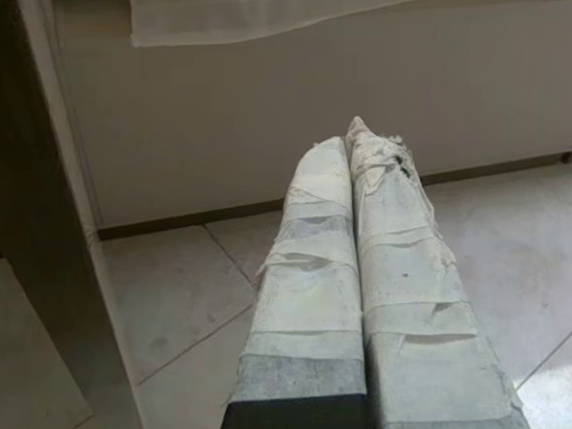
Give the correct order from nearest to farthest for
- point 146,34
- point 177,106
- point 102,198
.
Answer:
point 146,34 → point 177,106 → point 102,198

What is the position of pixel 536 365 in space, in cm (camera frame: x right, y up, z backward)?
(38.5, -23.2, -94.2)

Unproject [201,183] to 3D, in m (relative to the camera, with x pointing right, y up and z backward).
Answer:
(-0.122, 0.045, -0.891)

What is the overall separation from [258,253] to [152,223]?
17.3cm

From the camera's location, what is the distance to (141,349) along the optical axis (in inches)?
34.93

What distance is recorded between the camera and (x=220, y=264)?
979 mm

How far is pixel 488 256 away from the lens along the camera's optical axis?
1.035 m

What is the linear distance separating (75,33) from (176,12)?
0.336 ft

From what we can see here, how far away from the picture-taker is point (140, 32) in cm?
62.0

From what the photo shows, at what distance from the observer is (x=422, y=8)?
0.693 metres

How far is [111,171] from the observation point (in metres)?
0.804

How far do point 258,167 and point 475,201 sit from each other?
426mm

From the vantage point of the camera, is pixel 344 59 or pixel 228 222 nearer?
pixel 344 59

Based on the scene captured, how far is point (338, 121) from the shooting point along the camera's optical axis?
823 mm

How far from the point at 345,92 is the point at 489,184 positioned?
0.448 metres

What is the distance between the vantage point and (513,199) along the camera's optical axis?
1098 mm

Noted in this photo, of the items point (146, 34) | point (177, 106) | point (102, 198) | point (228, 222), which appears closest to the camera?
point (146, 34)

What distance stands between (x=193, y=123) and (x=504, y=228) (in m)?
0.595

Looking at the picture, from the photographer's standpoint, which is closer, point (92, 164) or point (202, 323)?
point (92, 164)

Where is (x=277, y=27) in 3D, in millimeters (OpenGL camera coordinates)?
(-9, 198, -646)

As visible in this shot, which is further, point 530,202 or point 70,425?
point 530,202

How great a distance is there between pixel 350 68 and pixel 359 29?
0.066 metres

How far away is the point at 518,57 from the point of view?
0.816 meters
